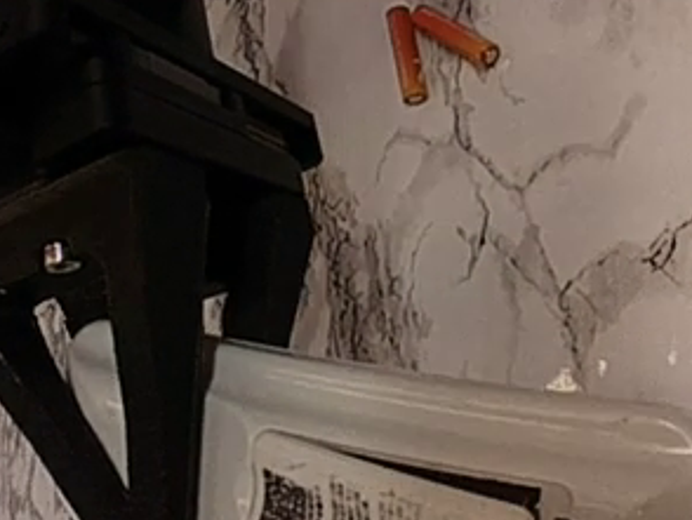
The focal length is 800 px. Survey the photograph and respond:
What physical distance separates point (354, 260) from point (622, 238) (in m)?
0.115

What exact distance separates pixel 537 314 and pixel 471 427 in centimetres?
15.0

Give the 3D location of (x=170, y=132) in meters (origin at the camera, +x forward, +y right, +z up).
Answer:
(0.136, -0.031, 0.022)

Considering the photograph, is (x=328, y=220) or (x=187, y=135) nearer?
(x=187, y=135)

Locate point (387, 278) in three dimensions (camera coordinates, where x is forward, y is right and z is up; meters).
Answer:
(0.313, 0.016, -0.007)

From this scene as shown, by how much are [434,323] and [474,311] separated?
0.71 inches

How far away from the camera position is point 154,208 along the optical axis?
0.429ft

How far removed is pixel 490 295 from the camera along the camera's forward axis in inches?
11.10

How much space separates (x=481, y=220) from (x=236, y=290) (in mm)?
137

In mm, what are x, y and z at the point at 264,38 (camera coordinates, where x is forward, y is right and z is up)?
(383, -41, 109)

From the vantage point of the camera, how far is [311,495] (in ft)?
0.439

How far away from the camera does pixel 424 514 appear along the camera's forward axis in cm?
12.5

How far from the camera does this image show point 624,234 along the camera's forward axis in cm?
25.1

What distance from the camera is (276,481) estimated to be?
138 millimetres

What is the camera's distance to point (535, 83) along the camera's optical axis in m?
0.280

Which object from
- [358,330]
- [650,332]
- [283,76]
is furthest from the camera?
[283,76]

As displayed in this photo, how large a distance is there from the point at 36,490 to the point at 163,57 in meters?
0.412

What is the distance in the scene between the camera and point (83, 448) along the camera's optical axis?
0.488 feet

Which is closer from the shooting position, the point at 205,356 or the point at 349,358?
the point at 205,356

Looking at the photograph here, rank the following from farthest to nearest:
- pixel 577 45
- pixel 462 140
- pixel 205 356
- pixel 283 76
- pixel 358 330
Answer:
pixel 283 76 > pixel 358 330 > pixel 462 140 > pixel 577 45 > pixel 205 356

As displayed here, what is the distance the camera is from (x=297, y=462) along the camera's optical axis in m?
0.136

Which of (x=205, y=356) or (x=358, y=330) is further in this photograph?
(x=358, y=330)

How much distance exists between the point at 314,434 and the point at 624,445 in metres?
0.052
